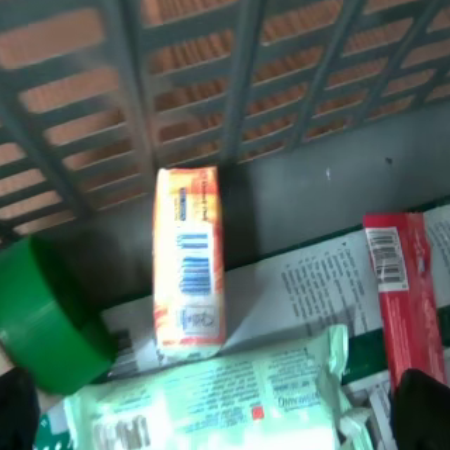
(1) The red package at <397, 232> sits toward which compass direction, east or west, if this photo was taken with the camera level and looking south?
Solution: west
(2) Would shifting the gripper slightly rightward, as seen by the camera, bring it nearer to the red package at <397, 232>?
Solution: yes
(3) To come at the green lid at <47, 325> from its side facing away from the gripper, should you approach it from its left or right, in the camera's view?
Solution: left
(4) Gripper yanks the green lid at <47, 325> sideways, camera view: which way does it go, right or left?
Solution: right
